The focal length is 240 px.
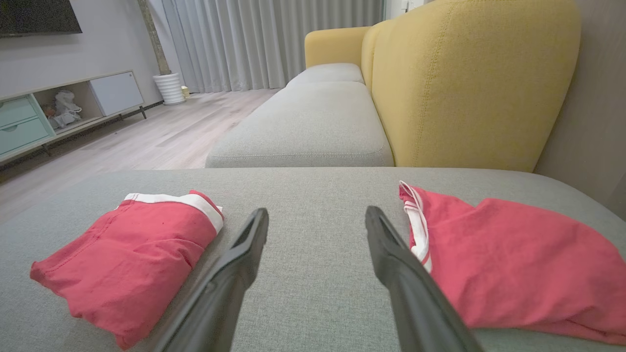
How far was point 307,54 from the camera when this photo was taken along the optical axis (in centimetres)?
264.6

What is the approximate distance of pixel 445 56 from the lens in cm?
46.0

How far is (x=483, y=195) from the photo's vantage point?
0.372 m

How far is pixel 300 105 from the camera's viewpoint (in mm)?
975

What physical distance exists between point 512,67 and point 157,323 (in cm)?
67.4

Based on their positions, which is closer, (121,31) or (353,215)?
(353,215)

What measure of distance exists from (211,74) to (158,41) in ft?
2.864

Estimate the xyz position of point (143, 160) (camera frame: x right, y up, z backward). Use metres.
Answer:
(-1.145, 0.236, -1.598)

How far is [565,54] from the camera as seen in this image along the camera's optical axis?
0.420 m

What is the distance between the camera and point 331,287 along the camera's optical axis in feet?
0.812

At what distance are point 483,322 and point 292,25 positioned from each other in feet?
12.882

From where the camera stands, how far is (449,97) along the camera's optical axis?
0.488m

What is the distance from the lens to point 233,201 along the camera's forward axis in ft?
1.280

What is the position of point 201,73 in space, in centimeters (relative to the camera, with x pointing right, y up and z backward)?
(-175.0, 190.9, -371.9)

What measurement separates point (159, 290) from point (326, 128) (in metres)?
0.617

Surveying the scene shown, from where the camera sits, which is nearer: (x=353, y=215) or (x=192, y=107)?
(x=353, y=215)

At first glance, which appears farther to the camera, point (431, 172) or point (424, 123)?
point (424, 123)
